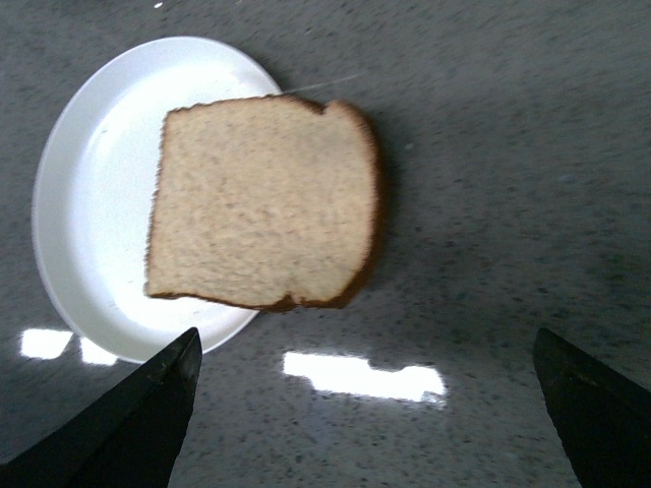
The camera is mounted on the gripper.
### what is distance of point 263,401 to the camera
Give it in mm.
216 mm

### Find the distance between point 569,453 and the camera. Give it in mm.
89 mm

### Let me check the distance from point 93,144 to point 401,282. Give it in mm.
216 mm

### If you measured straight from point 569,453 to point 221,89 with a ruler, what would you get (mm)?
232 mm

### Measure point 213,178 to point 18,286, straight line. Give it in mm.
184 mm

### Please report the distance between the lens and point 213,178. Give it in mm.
210 mm

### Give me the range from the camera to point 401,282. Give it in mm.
200 mm

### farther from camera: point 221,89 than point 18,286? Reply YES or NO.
NO

